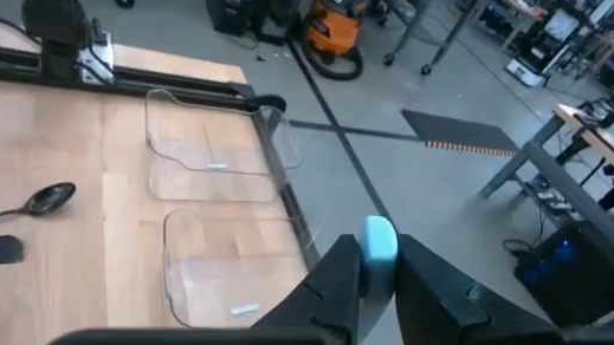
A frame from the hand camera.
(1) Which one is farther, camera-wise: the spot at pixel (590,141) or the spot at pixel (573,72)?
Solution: The spot at pixel (573,72) is farther.
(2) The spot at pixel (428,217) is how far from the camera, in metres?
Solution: It's 2.28m away.
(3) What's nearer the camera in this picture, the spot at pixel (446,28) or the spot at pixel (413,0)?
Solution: The spot at pixel (413,0).
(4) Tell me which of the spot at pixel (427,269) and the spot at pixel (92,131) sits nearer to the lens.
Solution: The spot at pixel (427,269), it seems.
